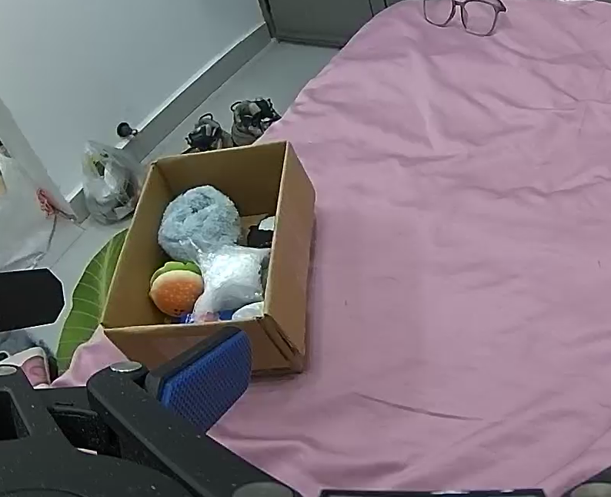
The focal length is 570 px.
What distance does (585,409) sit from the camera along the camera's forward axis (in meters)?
0.366

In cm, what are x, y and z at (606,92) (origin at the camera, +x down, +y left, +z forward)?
(-17.9, -34.3, 58.0)

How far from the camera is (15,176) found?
1.445 metres

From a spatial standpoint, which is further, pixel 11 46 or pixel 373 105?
pixel 11 46

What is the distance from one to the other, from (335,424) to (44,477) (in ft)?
1.339

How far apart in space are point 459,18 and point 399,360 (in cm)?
54.0

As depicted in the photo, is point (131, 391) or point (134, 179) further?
point (134, 179)

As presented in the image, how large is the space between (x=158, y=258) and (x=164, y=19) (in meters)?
1.268

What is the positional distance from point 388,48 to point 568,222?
0.405m

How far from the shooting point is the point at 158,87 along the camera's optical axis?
1672 mm

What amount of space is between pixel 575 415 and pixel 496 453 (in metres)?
0.063

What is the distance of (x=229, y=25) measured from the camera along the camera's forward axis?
1.793m

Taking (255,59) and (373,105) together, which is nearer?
(373,105)

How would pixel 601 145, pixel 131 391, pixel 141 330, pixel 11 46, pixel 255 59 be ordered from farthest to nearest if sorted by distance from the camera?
pixel 255 59
pixel 11 46
pixel 601 145
pixel 141 330
pixel 131 391

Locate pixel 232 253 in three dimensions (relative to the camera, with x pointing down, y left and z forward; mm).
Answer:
(5, 67, 524)

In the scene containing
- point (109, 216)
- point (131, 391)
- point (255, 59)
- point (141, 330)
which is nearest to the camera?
point (131, 391)

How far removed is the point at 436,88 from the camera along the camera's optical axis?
68.0 cm

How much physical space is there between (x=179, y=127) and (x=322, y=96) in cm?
107.7

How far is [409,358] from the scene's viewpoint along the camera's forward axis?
1.515ft

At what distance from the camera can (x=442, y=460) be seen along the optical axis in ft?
1.279

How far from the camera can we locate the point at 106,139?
1587mm

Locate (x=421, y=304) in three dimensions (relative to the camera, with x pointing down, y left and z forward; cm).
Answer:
(4.9, -10.0, 49.3)

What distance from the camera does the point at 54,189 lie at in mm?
1512
